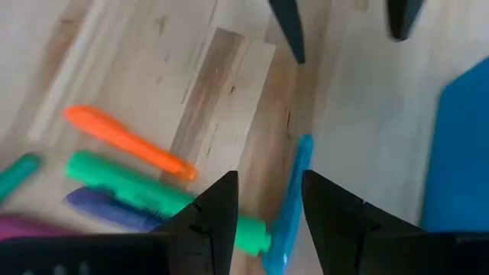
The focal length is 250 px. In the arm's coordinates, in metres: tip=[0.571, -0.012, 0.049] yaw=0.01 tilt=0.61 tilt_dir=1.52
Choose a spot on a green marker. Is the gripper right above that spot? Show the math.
Green marker: pixel (157, 196)
Going straight down, the gripper lands at: (263, 185)
Offset right in the picture ≈ -0.061 m
Offset up in the picture ≈ -0.007 m
Picture right, in the arm's axes = (cos(yaw), sin(yaw)) = (cos(0.01), sin(0.01)) = (1.000, 0.010)
Picture up, in the arm's axes = (-sin(yaw), cos(yaw)) = (-0.010, 1.000)
Move = offset right * picture right + offset up * picture up = -0.061 * (1.000, 0.010) + (-0.007) * (-0.010, 1.000) = (-0.061, -0.008) m
Goal = tip + move = (0.571, -0.012) + (-0.061, -0.008) = (0.510, -0.020) m
Length of the move = sqrt((-0.061)^2 + (-0.008)^2) = 0.062 m
Lined up (within 0.02 m)? 0.062 >= 0.02, so no
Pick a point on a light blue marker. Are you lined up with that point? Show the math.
Light blue marker: pixel (289, 200)
Going straight down, the gripper lands at: (263, 185)
Offset right in the picture ≈ 0.015 m
Offset up in the picture ≈ -0.009 m
Picture right, in the arm's axes = (cos(yaw), sin(yaw)) = (cos(0.01), sin(0.01)) = (1.000, 0.010)
Picture up, in the arm's axes = (-sin(yaw), cos(yaw)) = (-0.010, 1.000)
Move = offset right * picture right + offset up * picture up = 0.015 * (1.000, 0.010) + (-0.009) * (-0.010, 1.000) = (0.015, -0.009) m
Goal = tip + move = (0.571, -0.012) + (0.015, -0.009) = (0.586, -0.021) m
Length of the move = sqrt(0.015^2 + (-0.009)^2) = 0.017 m
Lined up (within 0.02 m)? 0.017 < 0.02, so yes
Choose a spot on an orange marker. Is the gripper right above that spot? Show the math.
Orange marker: pixel (125, 139)
Going straight down, the gripper lands at: (263, 185)
Offset right in the picture ≈ -0.084 m
Offset up in the picture ≈ 0.026 m
Picture right, in the arm's axes = (cos(yaw), sin(yaw)) = (cos(0.01), sin(0.01)) = (1.000, 0.010)
Picture up, in the arm's axes = (-sin(yaw), cos(yaw)) = (-0.010, 1.000)
Move = offset right * picture right + offset up * picture up = -0.084 * (1.000, 0.010) + 0.026 * (-0.010, 1.000) = (-0.084, 0.025) m
Goal = tip + move = (0.571, -0.012) + (-0.084, 0.025) = (0.487, 0.013) m
Length of the move = sqrt((-0.084)^2 + 0.025^2) = 0.088 m
Lined up (within 0.02 m)? 0.088 >= 0.02, so no
